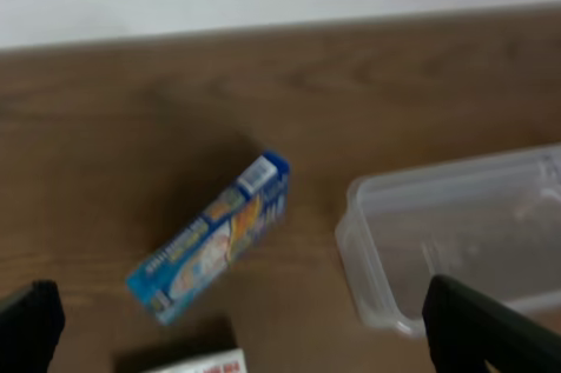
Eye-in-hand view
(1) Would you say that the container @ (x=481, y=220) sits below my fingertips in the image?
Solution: No.
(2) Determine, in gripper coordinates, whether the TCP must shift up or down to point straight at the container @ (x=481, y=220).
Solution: The gripper should go down.
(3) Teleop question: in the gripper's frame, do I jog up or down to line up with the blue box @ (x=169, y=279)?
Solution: It's down.
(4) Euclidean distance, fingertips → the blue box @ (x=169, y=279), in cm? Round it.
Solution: 21 centimetres, roughly.
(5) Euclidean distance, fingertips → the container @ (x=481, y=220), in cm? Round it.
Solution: 44 centimetres, roughly.
